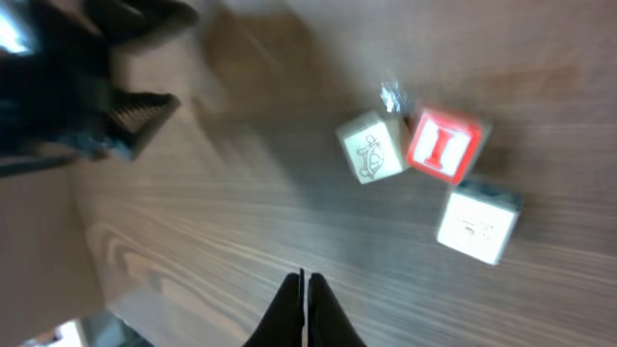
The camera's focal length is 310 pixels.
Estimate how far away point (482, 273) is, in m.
0.186
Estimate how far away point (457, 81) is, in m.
0.170
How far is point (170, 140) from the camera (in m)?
0.369
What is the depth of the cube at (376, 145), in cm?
17.8
